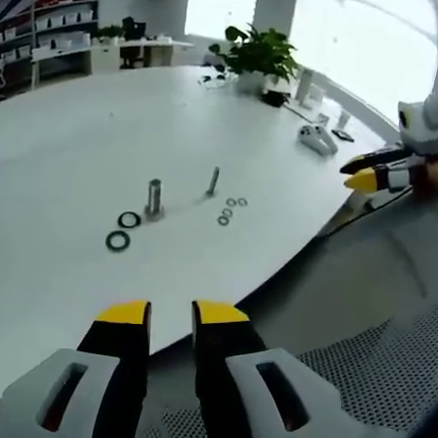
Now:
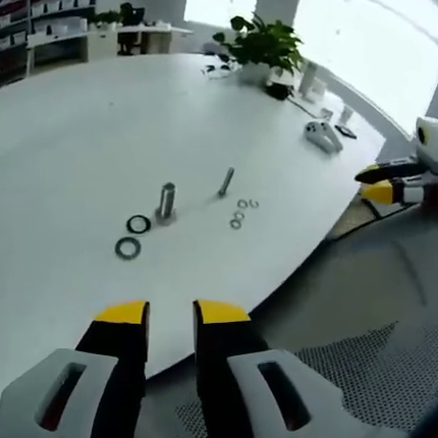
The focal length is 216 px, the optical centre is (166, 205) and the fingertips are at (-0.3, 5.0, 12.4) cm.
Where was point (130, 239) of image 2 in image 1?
[120, 232]
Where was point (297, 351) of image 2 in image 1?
[297, 354]
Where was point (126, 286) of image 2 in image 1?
[117, 278]
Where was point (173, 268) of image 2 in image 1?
[161, 260]
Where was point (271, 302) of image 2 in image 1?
[261, 294]
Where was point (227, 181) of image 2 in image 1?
[214, 180]
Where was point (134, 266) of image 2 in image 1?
[124, 258]
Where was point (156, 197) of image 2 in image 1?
[145, 195]
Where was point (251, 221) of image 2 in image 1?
[239, 218]
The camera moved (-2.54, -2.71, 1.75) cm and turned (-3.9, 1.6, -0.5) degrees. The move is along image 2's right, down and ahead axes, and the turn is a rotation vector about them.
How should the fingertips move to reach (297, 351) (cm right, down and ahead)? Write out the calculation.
Same point in image 1: (297, 354)
Lens distortion: too large to triangulate
Estimated depth ≈ 20.7 cm
Right of the camera ≈ 18.2 cm
Down from the camera ≈ 20.3 cm
Offset = (right, down, depth) - fingertips = (18.2, 20.3, 20.7) - (-0.3, 5.0, 12.4) = (18.5, 15.3, 8.3) cm
If I closed now, would that point be between the fingertips? no
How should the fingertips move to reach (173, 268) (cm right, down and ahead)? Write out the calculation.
Same point in image 1: (161, 260)
Lens distortion: small
Without the rotation = (161, 260) rotated by (3.9, -1.6, 0.5) degrees = (155, 245)
Shift in y = 245 - 268 = -23 px
Pixels from centre = 245 - 205 = 40 px
Depth = (focal length · move down - pixels from centre · move ahead) / shift = (216 · (-2.71) - 40 · 1.75) / (-23) = (-585.36 - 70) / (-23) = -655.36 / (-23) = 28.5 cm
Right of the camera ≈ 0.9 cm
Down from the camera ≈ 8.5 cm
Offset = (right, down, depth) - fingertips = (0.9, 8.5, 28.5) - (-0.3, 5.0, 12.4) = (1.2, 3.5, 16.1) cm
If I closed now, would that point be between the fingertips? no
